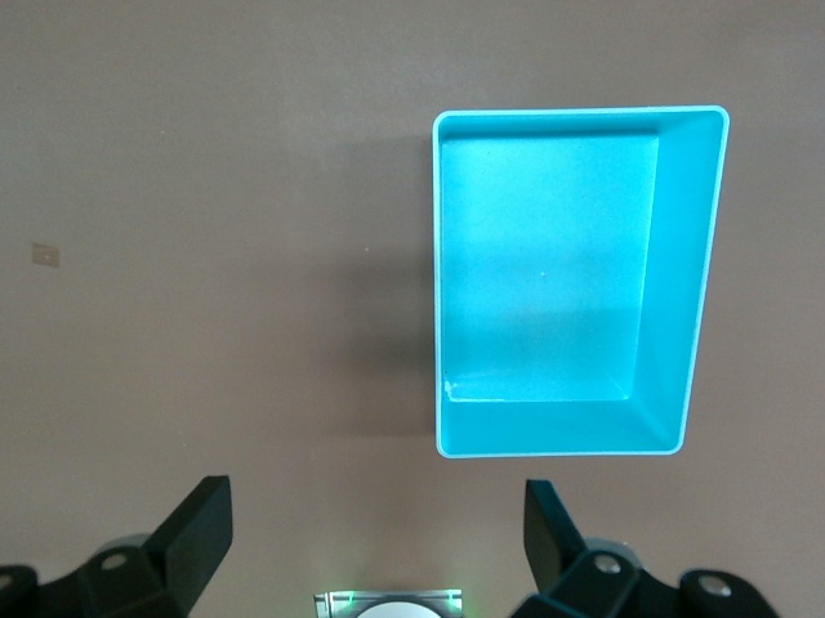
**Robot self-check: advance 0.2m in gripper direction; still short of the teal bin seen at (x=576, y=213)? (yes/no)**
yes

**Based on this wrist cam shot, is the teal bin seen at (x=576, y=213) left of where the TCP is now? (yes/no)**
no

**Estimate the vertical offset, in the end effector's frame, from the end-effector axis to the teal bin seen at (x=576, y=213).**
0.120m up

